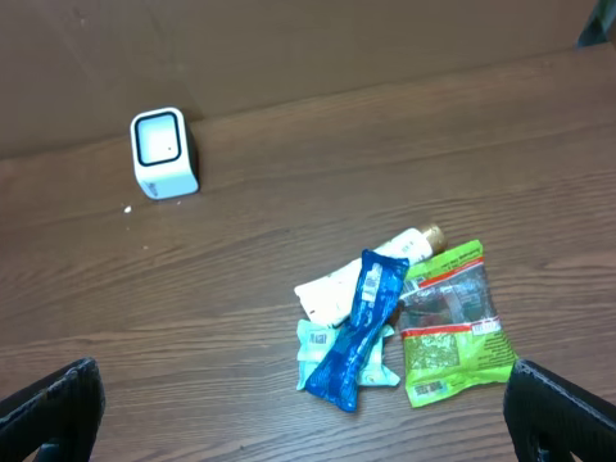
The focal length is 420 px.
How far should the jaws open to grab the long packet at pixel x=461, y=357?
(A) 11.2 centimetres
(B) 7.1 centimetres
A
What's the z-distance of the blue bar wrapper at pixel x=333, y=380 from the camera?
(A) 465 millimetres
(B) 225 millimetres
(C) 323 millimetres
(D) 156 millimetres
A
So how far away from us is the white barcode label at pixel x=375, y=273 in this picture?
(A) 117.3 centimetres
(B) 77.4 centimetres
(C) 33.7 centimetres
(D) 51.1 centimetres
D
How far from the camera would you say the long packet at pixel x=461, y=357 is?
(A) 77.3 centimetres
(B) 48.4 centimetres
B
